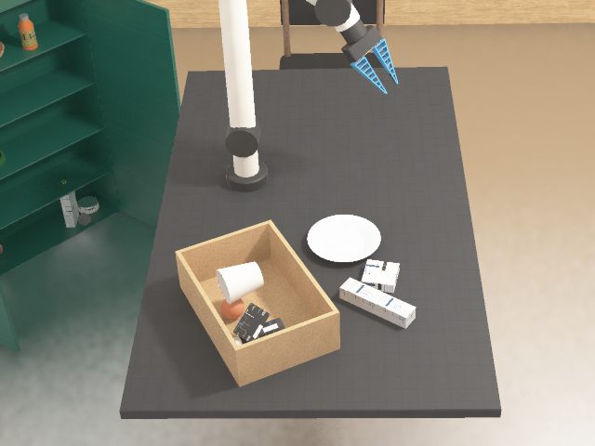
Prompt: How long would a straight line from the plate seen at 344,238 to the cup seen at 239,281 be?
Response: 0.41 metres

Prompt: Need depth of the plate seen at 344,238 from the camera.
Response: 2.82 metres from the camera.

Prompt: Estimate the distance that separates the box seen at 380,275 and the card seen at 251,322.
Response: Roughly 0.37 metres.

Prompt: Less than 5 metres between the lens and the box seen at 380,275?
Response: yes

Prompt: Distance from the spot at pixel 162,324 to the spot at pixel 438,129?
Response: Around 1.10 metres, point to point.

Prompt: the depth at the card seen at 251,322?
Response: Estimated at 2.50 metres.

